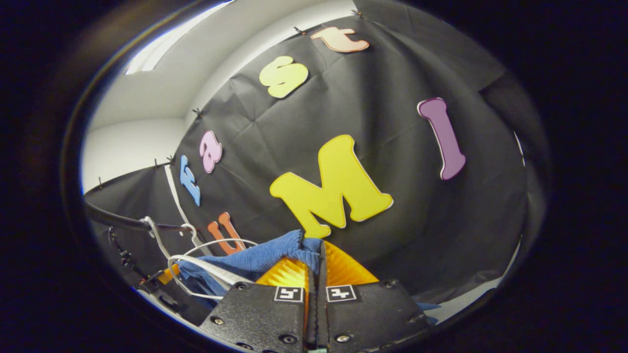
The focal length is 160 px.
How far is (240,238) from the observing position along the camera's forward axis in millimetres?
680

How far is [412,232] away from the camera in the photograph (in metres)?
0.429

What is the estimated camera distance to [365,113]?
435 millimetres

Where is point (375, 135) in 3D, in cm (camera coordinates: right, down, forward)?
(18.1, -15.3, 43.4)

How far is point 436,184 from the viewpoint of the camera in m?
0.394

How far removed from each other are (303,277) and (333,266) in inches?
0.91

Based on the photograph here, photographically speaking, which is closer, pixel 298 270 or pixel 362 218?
pixel 298 270

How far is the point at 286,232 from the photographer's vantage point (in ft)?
1.889

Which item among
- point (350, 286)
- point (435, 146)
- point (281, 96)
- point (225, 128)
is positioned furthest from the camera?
point (225, 128)

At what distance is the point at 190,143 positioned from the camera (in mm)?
770

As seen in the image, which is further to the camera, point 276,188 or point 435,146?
point 276,188

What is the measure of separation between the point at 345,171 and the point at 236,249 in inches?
30.07

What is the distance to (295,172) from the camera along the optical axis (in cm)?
52.8

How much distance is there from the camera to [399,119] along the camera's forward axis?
40.4 centimetres

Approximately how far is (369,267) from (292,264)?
20.99 inches

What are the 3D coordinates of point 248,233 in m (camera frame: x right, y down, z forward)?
(-0.318, 0.285, 0.654)

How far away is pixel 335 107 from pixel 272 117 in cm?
25.5

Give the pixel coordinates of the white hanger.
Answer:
[212,269]
